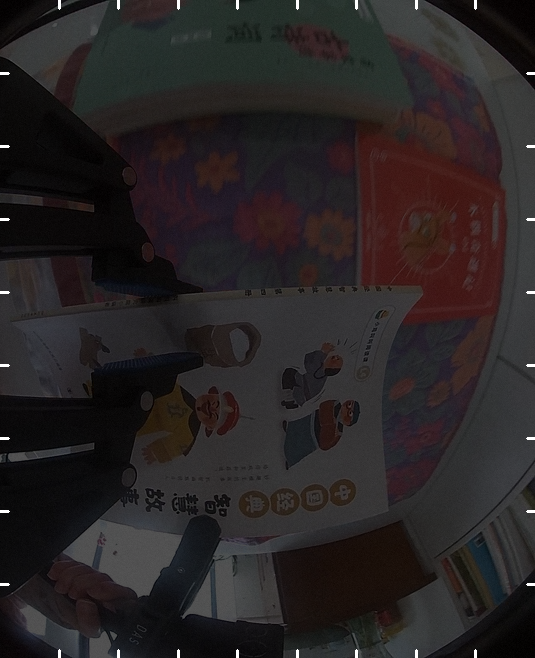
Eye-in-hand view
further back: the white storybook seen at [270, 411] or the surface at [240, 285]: The surface at [240, 285].
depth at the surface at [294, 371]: 148mm.
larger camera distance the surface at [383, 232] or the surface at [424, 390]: The surface at [424, 390].
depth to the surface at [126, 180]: 63mm.
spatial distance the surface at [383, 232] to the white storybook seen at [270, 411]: 162mm.
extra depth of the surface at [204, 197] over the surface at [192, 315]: 42mm.
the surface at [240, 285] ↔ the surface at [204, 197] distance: 71mm.
